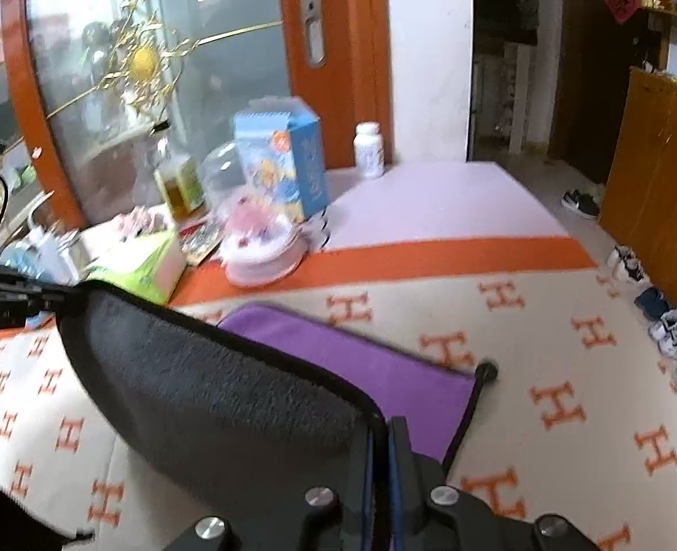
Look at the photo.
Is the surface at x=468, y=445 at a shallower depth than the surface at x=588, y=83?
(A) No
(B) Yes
(B) Yes
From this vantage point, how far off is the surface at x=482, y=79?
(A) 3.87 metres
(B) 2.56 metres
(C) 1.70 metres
(B) 2.56 metres
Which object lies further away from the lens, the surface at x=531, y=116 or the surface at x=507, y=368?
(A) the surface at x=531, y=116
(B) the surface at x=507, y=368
(A) the surface at x=531, y=116
